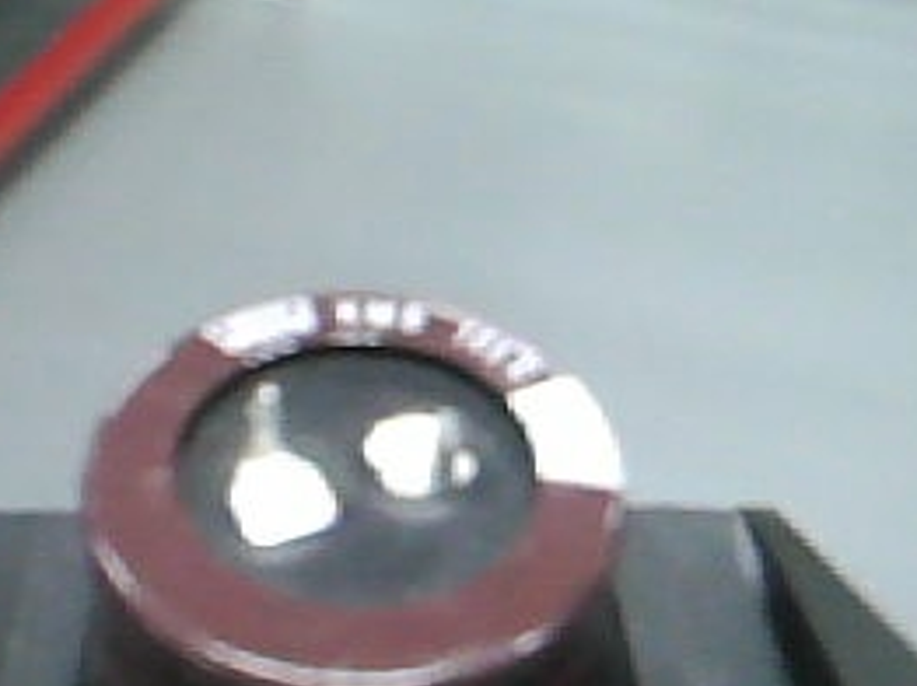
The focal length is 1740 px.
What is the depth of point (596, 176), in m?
2.300
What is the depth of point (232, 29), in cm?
263.2
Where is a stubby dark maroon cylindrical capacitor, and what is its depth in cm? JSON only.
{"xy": [351, 509], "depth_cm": 10.0}
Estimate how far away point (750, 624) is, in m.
0.103
